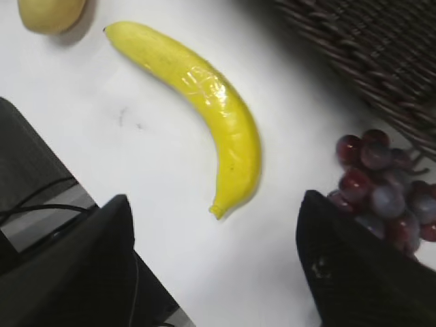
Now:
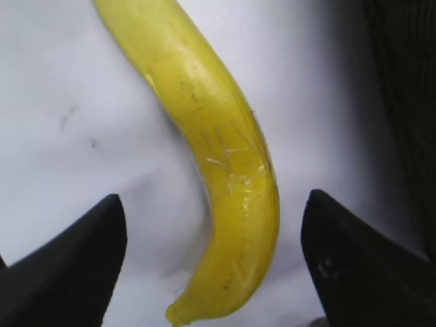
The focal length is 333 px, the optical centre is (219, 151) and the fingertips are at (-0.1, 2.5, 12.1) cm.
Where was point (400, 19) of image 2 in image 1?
out of view
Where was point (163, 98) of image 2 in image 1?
[156, 71]
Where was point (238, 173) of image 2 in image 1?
[209, 93]
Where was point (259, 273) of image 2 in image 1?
[253, 153]
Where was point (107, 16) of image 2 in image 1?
[120, 45]
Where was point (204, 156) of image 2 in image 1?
[187, 92]
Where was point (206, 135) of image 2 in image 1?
[184, 80]
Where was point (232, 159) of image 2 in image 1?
[203, 87]
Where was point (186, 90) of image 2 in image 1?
[164, 61]
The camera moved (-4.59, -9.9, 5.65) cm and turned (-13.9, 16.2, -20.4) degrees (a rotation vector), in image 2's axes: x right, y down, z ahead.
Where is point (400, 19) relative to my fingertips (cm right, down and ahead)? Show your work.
In image 1: out of view, so can't triangulate
Depth by eye ≈ 11.6 cm
Right of the camera = (x − centre x) × depth / focal length = (400 − 219) × 11.6 / 333 = 6.3 cm
Down from the camera = (y − centre y) × depth / focal length = (19 − 151) × 11.6 / 333 = -4.6 cm
From the fingertips = (right, down, depth) − fingertips = (6.3, -4.6, 11.6) − (-0.1, 2.5, 12.1) = (6.4, -7.1, -0.5) cm
Between the fingers? no
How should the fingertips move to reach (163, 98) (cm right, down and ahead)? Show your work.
In image 1: (156, 71)
Lens distortion: small
Corrected for the turn = (156, 71) rotated by (13.9, -16.2, 20.4) degrees = (95, -73)
Disparity in y = -73 − 98 = -171 px
Pixels from centre = -73 − 151 = -224 px
Depth = (focal length × move down − pixels from centre × move ahead) / disparity = (333 × (-9.9) − (-224) × 5.65) / (-171) = (-3296.7 − (-1265.6)) / (-171) = -2031.1 / (-171) = 11.9 cm
Right of the camera = (x − centre x) × depth / focal length = (163 − 219) × 11.9 / 333 = -2.0 cm
Down from the camera = (y − centre y) × depth / focal length = (98 − 151) × 11.9 / 333 = -1.9 cm
From the fingertips = (right, down, depth) − fingertips = (-2.0, -1.9, 11.9) − (-0.1, 2.5, 12.1) = (-1.9, -4.4, -0.2) cm
Between the fingers? no
